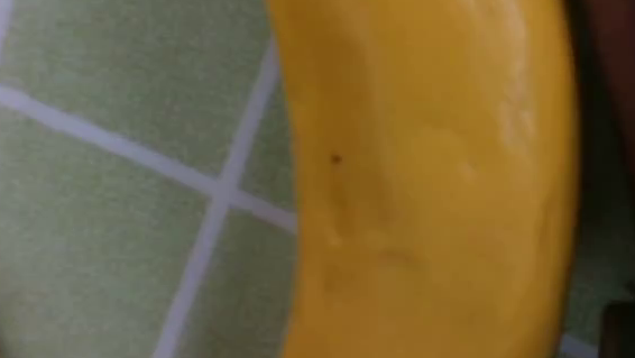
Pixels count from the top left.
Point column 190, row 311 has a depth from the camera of 6.1 in.
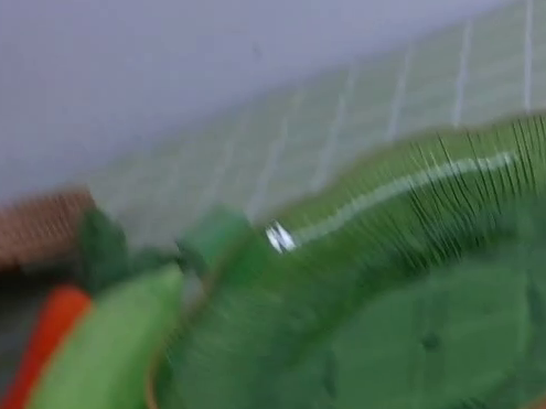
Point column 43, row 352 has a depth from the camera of 22.0 in.
